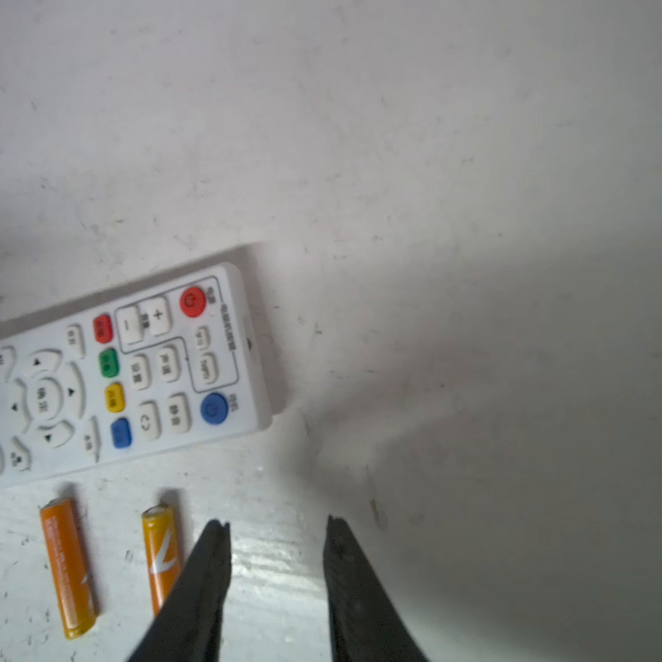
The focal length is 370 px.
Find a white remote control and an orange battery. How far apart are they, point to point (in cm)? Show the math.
White remote control: at (136, 378), depth ≈ 11.8 cm
Orange battery: at (59, 516), depth ≈ 13.8 cm
Difference across the image ≈ 6.2 cm
Depth difference = 13.8 - 11.8 = 2.0 cm
Distance = sqrt(difference across the image^2 + depth difference^2) = sqrt(6.2^2 + 2.0^2) = 6.5 cm
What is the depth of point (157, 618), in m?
0.064
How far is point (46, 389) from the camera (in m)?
0.127
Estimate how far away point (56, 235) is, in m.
0.151
